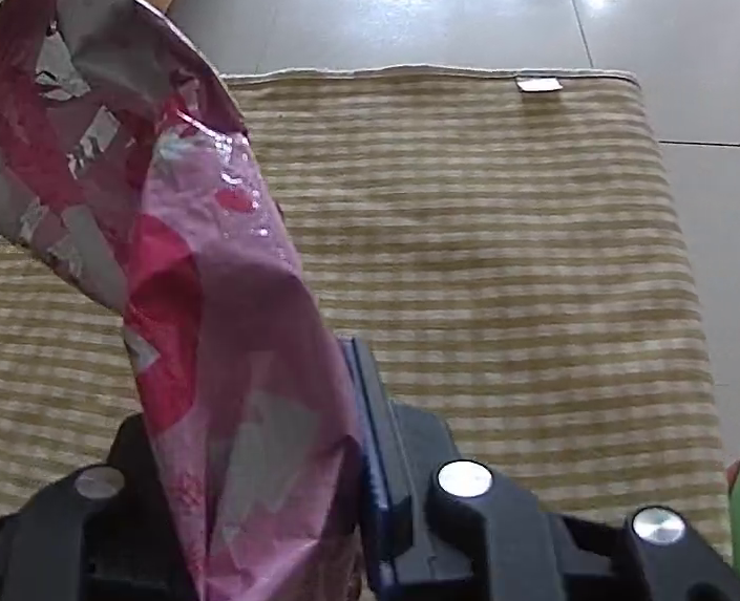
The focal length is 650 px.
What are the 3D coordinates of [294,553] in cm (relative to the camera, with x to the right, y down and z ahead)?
(-0.9, 3.4, 8.1)

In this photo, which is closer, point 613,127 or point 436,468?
point 436,468

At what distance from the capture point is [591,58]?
1040 mm

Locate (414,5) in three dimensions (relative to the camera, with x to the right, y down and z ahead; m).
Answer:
(0.097, -0.564, 1.158)

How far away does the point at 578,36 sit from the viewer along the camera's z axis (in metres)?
1.075

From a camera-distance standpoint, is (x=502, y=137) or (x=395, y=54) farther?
(x=395, y=54)

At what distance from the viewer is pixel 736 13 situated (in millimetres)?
1092

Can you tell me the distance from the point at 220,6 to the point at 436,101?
104.7cm

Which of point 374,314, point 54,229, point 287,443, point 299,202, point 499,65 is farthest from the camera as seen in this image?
point 499,65

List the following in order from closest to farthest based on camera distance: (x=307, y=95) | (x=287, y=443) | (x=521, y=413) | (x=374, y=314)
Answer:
1. (x=287, y=443)
2. (x=521, y=413)
3. (x=374, y=314)
4. (x=307, y=95)

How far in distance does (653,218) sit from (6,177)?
11.27 inches

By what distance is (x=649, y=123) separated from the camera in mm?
336

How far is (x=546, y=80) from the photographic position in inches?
14.14

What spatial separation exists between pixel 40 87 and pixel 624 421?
0.781 ft

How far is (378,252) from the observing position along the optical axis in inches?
12.04

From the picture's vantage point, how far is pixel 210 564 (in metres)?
0.077

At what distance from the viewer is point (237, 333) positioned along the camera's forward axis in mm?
85

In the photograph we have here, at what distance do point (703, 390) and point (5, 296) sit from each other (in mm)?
343

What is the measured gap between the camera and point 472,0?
1.152 metres

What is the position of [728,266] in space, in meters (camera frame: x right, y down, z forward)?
(0.500, -0.027, 0.799)

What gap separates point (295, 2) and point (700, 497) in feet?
3.982

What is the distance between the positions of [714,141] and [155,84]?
1.032 meters

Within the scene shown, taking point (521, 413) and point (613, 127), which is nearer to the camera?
point (521, 413)
